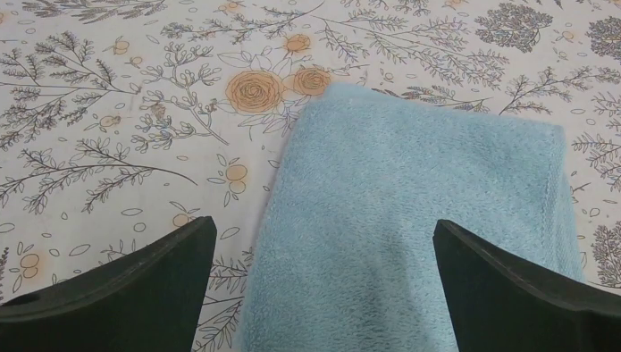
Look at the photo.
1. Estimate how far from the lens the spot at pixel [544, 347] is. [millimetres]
I'd say 72mm.
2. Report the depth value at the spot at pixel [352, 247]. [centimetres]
Estimated at 18.5cm.
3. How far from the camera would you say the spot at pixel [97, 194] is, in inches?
Roughly 9.0in.
